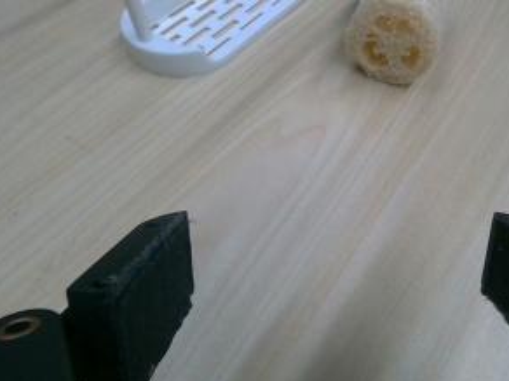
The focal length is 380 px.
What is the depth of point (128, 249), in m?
0.074
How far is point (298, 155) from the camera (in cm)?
18.3
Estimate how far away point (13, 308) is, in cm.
14.2
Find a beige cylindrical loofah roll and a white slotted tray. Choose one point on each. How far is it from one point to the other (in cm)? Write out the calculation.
Beige cylindrical loofah roll: pixel (396, 26), depth ≈ 17.9 cm
White slotted tray: pixel (180, 23), depth ≈ 23.3 cm
Gap across the image ≈ 12.4 cm
Depth gap = 23.3 − 17.9 = 5.4 cm
Straight-line distance = √(gap across the image² + depth gap²) = √(12.4² + 5.4²) = 13.5 cm
